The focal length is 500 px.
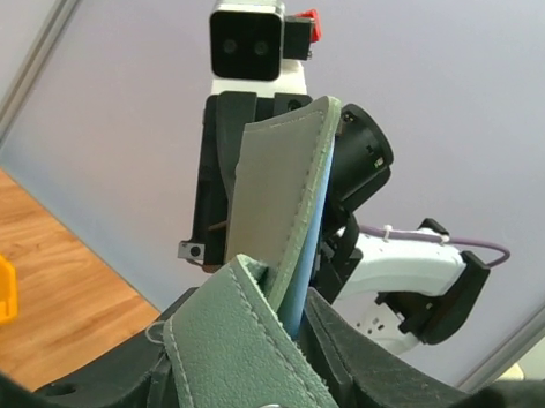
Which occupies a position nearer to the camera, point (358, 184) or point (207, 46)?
point (358, 184)

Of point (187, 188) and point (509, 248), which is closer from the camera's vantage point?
point (509, 248)

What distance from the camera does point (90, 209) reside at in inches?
39.66

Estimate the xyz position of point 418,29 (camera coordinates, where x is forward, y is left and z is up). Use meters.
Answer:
(0.824, -0.234, 0.280)

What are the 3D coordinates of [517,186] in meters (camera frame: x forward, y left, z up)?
(0.812, -0.391, 0.028)

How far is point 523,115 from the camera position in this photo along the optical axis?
2.624ft

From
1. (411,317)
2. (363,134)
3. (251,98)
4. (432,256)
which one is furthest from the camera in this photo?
(411,317)

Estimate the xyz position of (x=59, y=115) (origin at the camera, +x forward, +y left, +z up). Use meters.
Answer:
(0.999, 0.431, 0.178)

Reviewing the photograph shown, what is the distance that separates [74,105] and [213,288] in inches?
39.12

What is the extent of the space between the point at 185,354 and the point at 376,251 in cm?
38.9

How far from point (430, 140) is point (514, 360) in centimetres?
39.6

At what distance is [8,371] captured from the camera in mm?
587

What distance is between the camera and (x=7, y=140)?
1.032 metres

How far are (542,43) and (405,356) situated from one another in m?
0.553

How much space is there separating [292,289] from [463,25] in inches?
32.05

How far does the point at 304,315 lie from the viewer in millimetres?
112

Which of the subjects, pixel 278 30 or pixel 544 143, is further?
pixel 544 143

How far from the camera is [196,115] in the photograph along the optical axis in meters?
0.933

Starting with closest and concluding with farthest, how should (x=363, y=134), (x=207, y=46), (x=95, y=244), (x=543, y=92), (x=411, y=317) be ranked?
(x=363, y=134), (x=411, y=317), (x=543, y=92), (x=207, y=46), (x=95, y=244)

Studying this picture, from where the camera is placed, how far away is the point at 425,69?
0.827 meters

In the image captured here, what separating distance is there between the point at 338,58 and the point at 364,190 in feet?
1.763

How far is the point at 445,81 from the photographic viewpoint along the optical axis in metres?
0.822

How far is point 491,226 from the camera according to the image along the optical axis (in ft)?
2.719
